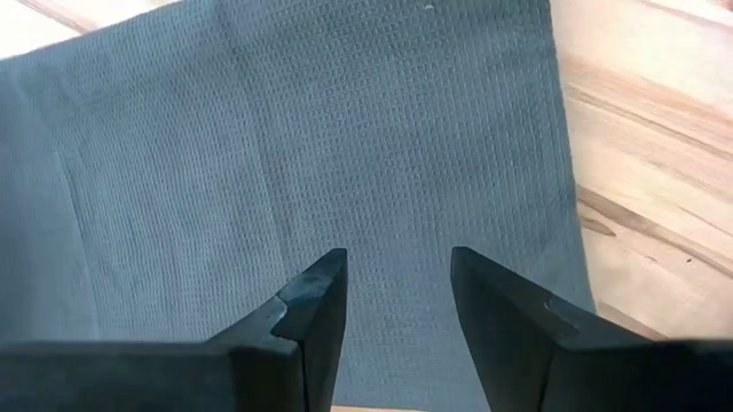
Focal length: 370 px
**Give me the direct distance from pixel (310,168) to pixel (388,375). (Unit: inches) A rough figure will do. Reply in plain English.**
Roughly 5 inches in a straight line.

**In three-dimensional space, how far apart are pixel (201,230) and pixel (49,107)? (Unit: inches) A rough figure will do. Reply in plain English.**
roughly 6 inches

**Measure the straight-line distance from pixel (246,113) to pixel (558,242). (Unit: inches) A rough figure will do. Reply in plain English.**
I get 8 inches.

